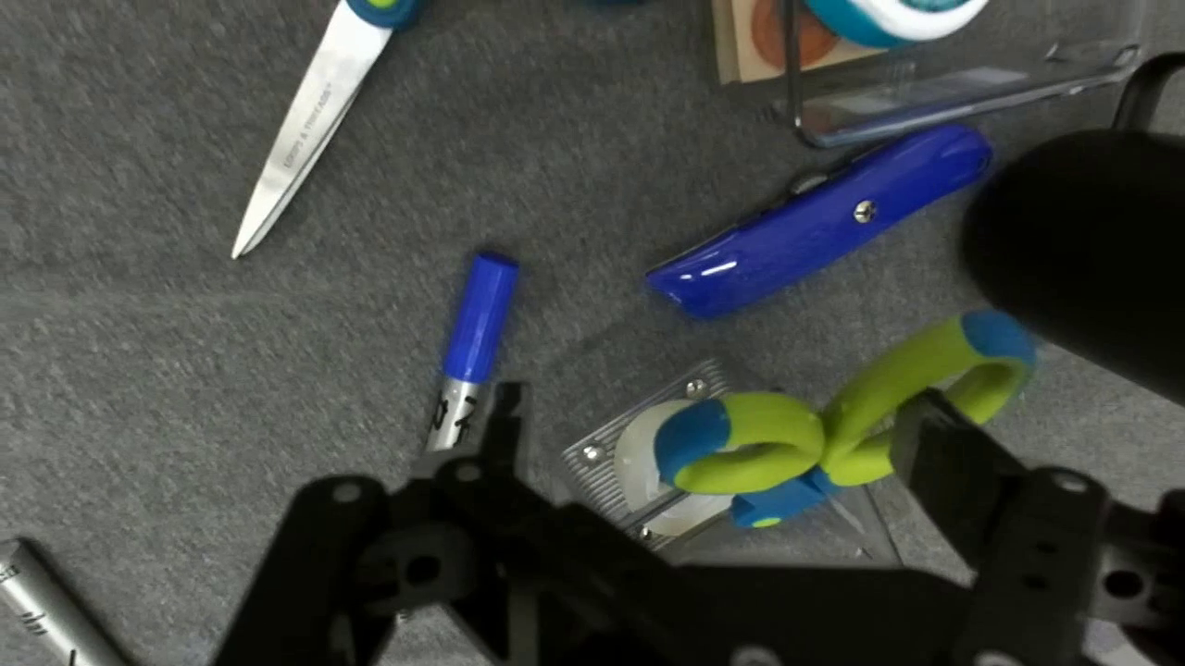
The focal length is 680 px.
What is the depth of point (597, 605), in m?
0.08
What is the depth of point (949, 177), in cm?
25.5
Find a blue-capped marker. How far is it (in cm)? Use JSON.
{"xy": [495, 269], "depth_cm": 22.9}
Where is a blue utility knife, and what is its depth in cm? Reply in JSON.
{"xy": [783, 243], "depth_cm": 25.0}
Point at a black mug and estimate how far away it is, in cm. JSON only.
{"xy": [1076, 215], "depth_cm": 23.4}
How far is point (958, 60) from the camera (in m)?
0.21
